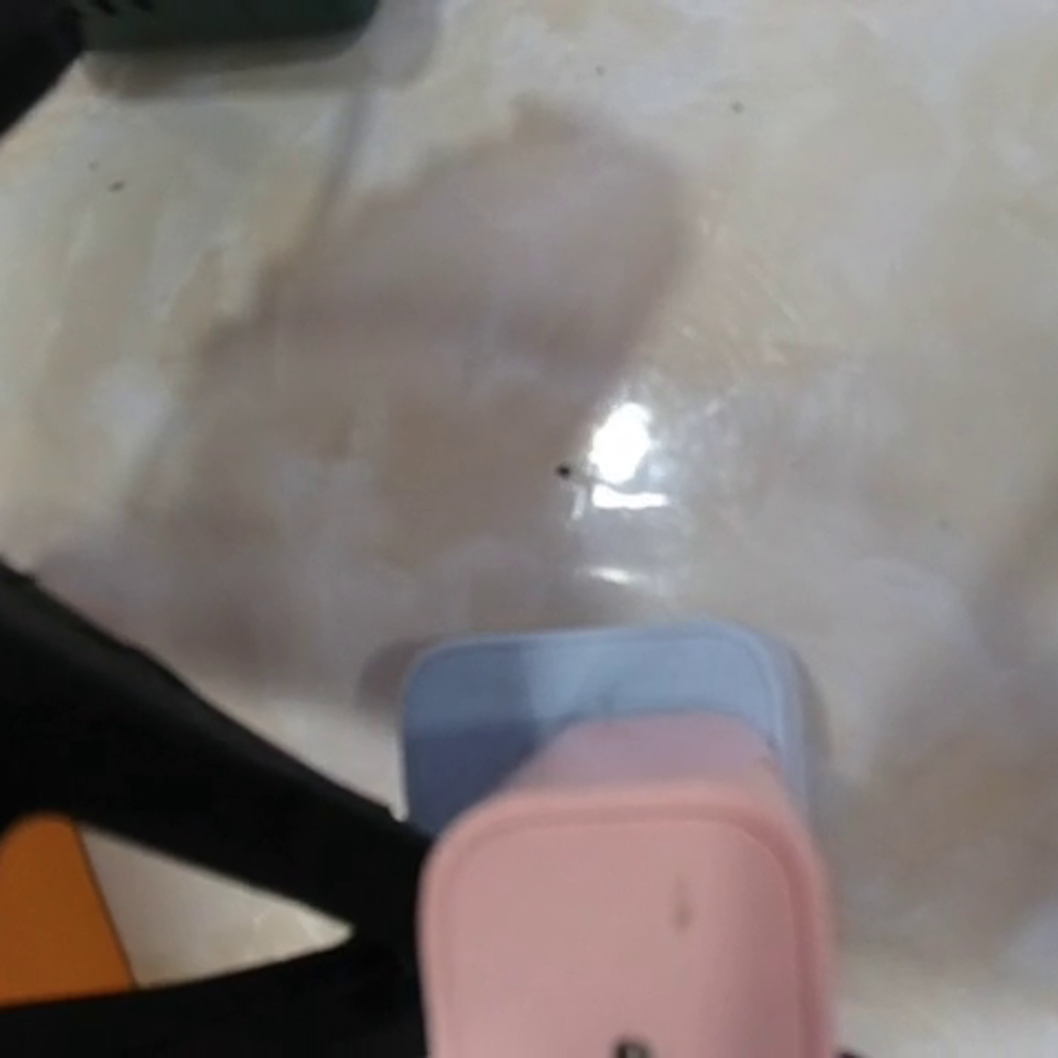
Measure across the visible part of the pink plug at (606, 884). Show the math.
Real size ≈ 2.7 cm
Endpoints: (424, 884), (825, 884)
Size in pixels = 825 − 424 = 401 px
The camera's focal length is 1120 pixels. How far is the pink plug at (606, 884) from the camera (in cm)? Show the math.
Distance from the camera = focal length × real size ÷ size in pixels = 1120 × 2.7 ÷ 401 = 7.5 cm
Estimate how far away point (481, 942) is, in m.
0.073
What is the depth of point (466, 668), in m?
0.121
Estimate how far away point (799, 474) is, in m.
0.146
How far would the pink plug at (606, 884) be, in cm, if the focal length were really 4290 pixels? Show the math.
Distance from the camera = focal length × real size ÷ size in pixels = 4290 × 2.7 ÷ 401 = 28.9 cm
